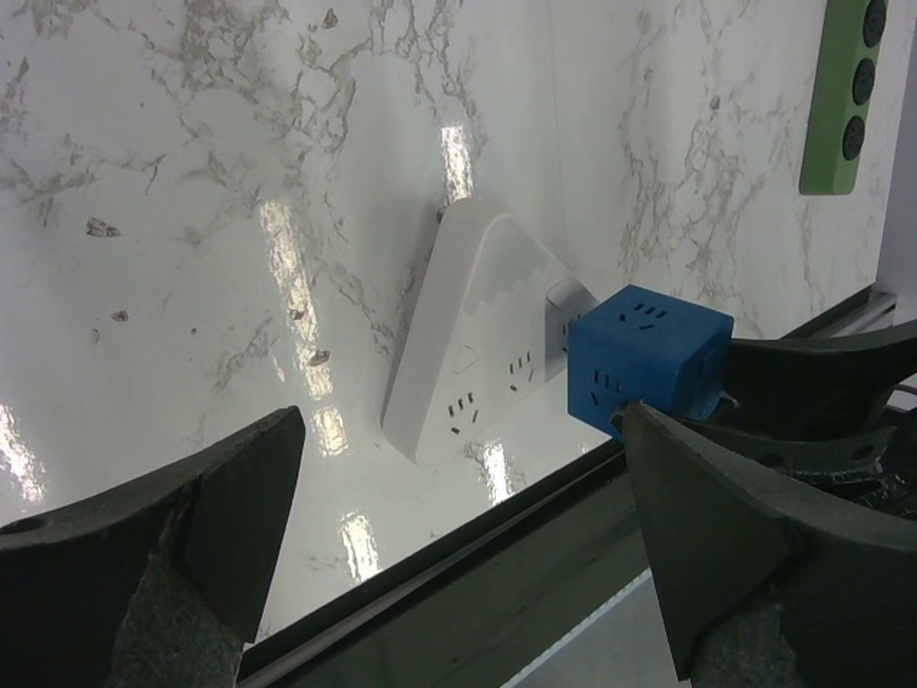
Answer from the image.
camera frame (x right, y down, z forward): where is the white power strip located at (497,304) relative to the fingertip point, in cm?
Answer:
(1.7, -3.9, 12.5)
